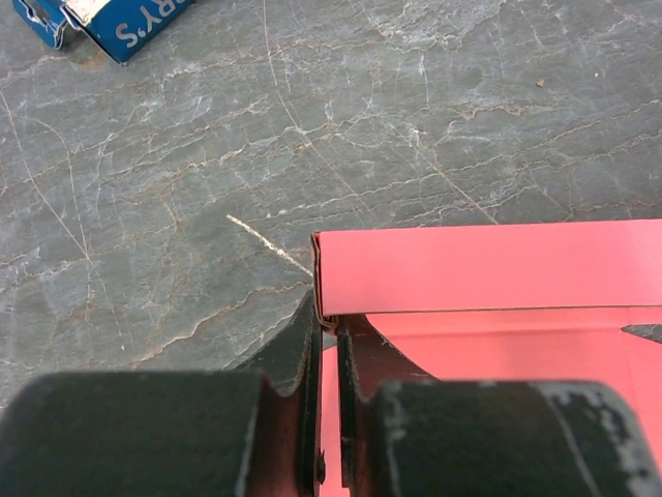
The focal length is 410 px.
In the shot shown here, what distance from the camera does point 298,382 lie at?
8.0cm

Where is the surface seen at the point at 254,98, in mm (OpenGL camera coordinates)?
(-45, 81, -218)

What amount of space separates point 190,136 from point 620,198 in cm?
21.5

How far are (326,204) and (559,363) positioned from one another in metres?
0.125

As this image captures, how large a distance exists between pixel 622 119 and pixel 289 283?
180 mm

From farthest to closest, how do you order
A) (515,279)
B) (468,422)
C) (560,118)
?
(560,118) > (515,279) > (468,422)

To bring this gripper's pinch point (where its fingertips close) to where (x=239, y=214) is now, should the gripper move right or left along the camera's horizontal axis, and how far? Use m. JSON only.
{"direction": "left", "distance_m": 0.046}

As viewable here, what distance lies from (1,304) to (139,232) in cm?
7.7

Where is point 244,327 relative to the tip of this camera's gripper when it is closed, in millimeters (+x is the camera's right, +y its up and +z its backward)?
(-40, -17, -37)

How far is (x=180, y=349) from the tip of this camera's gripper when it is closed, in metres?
0.084

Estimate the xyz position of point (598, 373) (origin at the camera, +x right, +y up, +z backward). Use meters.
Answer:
(0.110, -0.052, -0.169)

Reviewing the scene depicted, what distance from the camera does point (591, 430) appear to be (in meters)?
0.031

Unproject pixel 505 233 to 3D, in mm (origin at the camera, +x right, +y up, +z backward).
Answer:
(44, 4, -106)

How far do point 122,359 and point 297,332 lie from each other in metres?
0.126

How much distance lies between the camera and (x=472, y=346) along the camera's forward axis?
0.579 feet

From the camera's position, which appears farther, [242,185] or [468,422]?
[242,185]

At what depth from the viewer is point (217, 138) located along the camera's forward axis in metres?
0.214

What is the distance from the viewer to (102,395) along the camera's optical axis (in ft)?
0.107

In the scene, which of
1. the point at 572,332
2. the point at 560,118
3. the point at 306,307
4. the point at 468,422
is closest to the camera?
the point at 468,422

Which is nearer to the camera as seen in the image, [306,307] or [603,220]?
[306,307]

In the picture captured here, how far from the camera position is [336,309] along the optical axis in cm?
10.2

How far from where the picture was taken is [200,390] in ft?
0.118

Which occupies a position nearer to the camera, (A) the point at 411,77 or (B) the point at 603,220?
(B) the point at 603,220

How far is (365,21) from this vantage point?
225 millimetres

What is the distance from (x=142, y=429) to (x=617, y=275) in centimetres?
11.0

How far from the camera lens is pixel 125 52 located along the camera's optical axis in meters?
0.224

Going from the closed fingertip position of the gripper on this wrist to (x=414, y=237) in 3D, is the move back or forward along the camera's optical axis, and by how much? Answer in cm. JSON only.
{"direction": "back", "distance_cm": 4.2}
